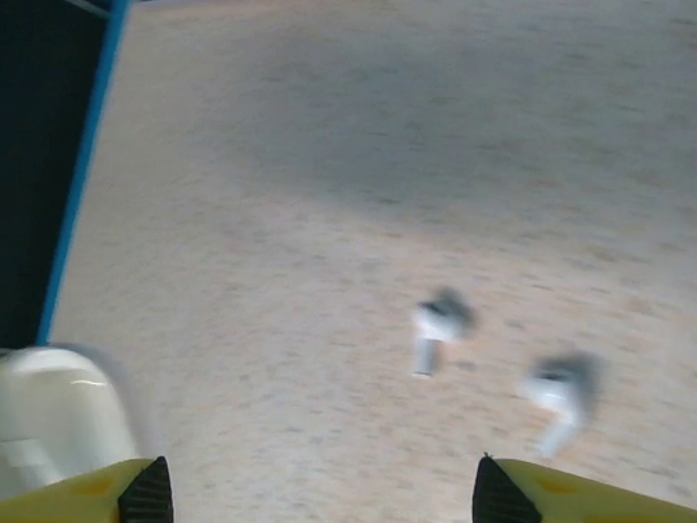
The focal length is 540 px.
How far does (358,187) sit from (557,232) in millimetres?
111

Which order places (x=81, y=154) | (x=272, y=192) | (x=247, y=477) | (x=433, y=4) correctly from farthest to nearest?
(x=81, y=154) → (x=272, y=192) → (x=247, y=477) → (x=433, y=4)

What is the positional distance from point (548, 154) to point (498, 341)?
0.08 metres

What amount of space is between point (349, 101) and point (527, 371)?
175 millimetres

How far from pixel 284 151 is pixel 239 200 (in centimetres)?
5.1

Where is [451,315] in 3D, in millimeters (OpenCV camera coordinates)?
(42, 22, 226)

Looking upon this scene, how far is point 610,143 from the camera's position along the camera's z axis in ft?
0.66

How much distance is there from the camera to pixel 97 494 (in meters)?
0.07

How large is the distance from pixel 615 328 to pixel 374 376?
0.11m

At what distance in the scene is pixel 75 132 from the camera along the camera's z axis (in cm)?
64.9

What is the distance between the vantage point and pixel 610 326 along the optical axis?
0.19 meters

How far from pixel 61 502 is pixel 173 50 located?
1.588ft

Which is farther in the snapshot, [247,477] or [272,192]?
[272,192]

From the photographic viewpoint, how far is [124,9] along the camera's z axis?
63.6cm

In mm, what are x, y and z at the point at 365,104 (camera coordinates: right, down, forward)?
(9, -84, 295)

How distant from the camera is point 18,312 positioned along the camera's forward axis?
0.64 metres

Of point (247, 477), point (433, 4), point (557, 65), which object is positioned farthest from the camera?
point (247, 477)

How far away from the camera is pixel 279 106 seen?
1.155 ft

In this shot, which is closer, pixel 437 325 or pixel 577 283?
pixel 577 283

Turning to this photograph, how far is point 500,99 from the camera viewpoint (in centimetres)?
23.7

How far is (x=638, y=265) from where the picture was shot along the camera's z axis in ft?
0.62

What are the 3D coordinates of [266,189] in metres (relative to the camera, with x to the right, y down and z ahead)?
(-0.052, -0.046, 0.346)

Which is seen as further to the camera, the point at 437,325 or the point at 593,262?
the point at 437,325
